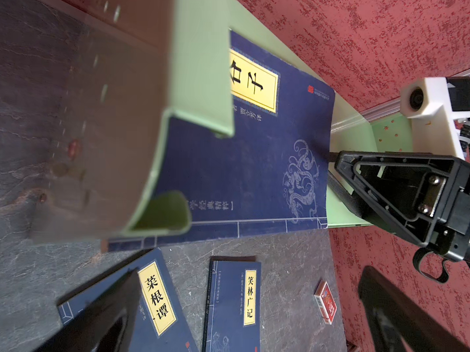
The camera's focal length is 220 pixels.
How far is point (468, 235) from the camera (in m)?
0.161
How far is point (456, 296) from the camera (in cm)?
60.6
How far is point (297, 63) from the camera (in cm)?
28.1
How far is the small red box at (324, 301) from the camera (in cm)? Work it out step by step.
Actual span ≈ 10.6 cm
Edge pixels: (318, 285), (332, 320)
Span in the image = √((332 − 318)² + (320 − 285)²) = 38 px
Depth = focal length × actual span ÷ span in the image = 220 × 10.6 ÷ 38 = 61.4 cm
